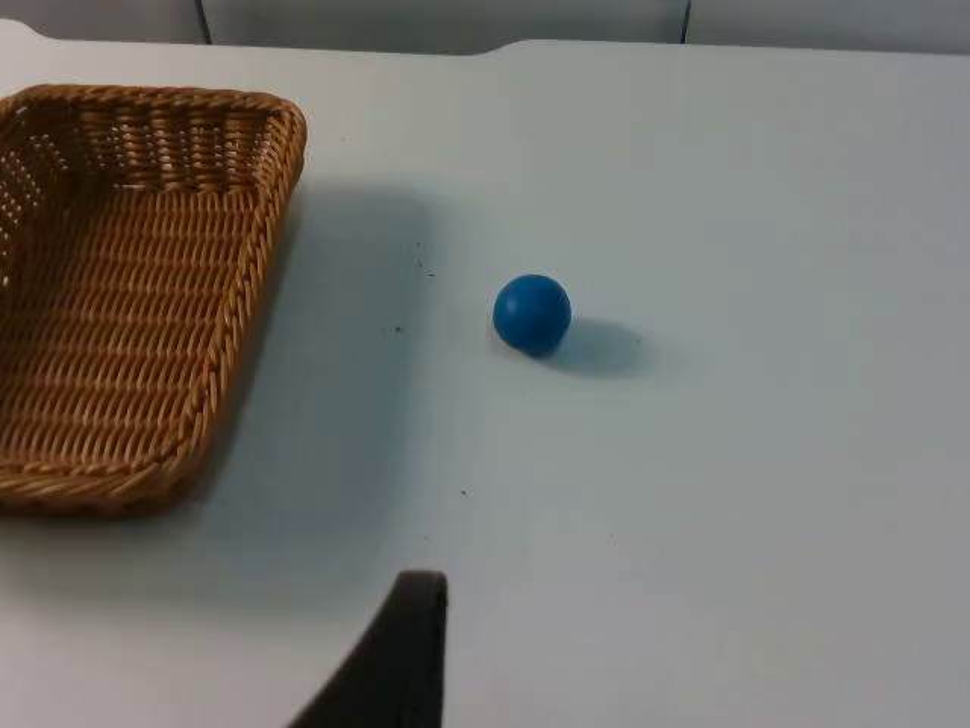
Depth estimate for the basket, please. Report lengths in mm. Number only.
545

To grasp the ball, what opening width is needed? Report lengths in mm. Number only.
43

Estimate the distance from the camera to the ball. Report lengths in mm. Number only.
497

